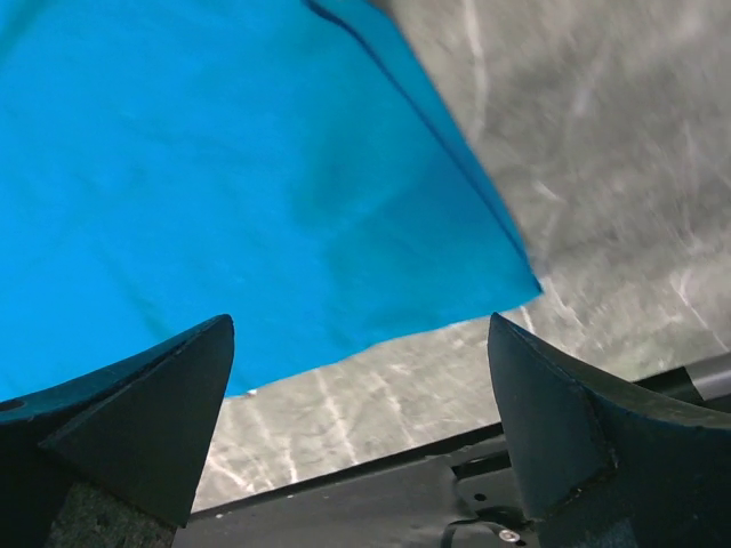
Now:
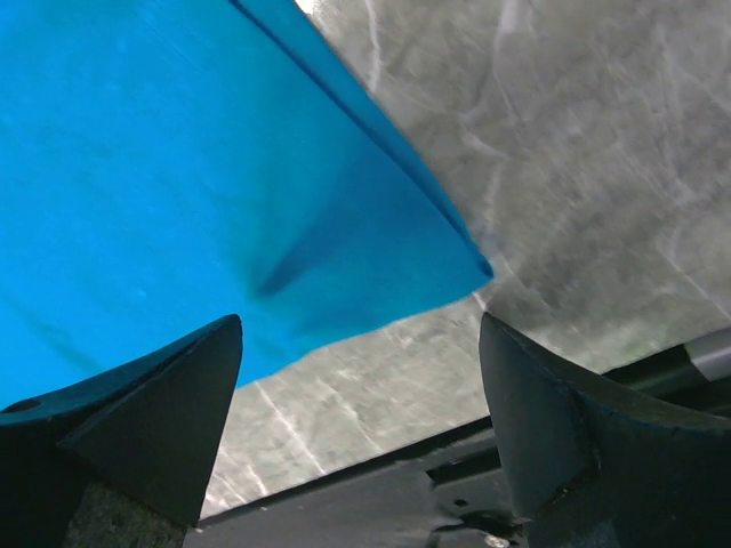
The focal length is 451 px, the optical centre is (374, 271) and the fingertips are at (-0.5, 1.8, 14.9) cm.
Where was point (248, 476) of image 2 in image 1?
[283, 461]
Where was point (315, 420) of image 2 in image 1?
[361, 410]
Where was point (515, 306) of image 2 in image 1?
[554, 321]
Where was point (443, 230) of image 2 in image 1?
[505, 249]
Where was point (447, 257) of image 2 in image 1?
[505, 274]
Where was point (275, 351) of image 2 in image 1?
[343, 341]
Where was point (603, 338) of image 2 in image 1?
[621, 355]
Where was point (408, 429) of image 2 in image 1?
[442, 425]
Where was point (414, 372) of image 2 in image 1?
[458, 372]
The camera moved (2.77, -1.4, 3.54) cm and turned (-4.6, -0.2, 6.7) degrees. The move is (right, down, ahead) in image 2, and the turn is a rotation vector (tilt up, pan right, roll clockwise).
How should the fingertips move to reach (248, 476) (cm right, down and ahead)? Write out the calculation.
In image 1: (283, 461)
Lens distortion: small
Without the rotation = (283, 461) rotated by (4.6, 0.2, -6.7) degrees = (307, 428)
Parallax in x = 307 − 248 = 59 px
Pixels from centre = 307 − 374 = -67 px
Depth = (focal length × move right − pixels from centre × move ahead) ÷ parallax = (451 × 2.77 − (-67) × 3.54) ÷ 59 = (1249.27 − (-237.18)) ÷ 59 = 1486.45 ÷ 59 = 25.2 cm
Right of the camera = (x − centre x) × depth ÷ focal length = (248 − 374) × 25.2 ÷ 451 = -7.0 cm
Down from the camera = (y − centre y) × depth ÷ focal length = (476 − 271) × 25.2 ÷ 451 = 11.5 cm
Offset = (right, down, depth) − fingertips = (-7.0, 11.5, 25.2) − (-0.5, 1.8, 14.9) = (-6.5, 9.7, 10.3) cm
If I closed now, would that point be between the fingertips? no
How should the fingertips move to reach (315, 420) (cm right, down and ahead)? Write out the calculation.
In image 1: (361, 410)
Lens distortion: small
Without the rotation = (361, 410) rotated by (4.6, 0.2, -6.7) degrees = (377, 372)
Parallax in x = 377 − 315 = 62 px
Pixels from centre = 377 − 374 = 3 px
Depth = (focal length × move right − pixels from centre × move ahead) ÷ parallax = (451 × 2.77 − 3 × 3.54) ÷ 62 = (1249.27 − 10.62) ÷ 62 = 1238.65 ÷ 62 = 20.0 cm
Right of the camera = (x − centre x) × depth ÷ focal length = (315 − 374) × 20.0 ÷ 451 = -2.6 cm
Down from the camera = (y − centre y) × depth ÷ focal length = (420 − 271) × 20.0 ÷ 451 = 6.6 cm
Offset = (right, down, depth) − fingertips = (-2.6, 6.6, 20.0) − (-0.5, 1.8, 14.9) = (-2.1, 4.8, 5.1) cm
If I closed now, would that point be between the fingertips? no
